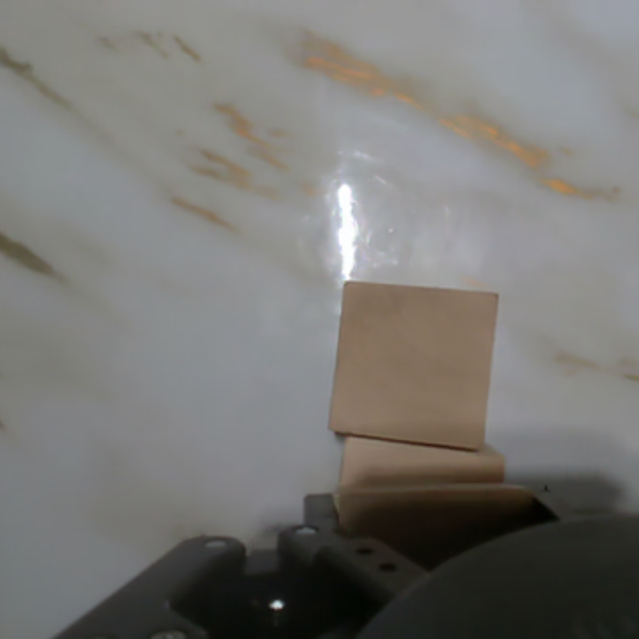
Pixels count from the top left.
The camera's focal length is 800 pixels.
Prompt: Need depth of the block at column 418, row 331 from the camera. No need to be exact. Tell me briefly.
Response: 249mm.

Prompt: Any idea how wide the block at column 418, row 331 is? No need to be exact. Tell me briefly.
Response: My estimate is 47mm.

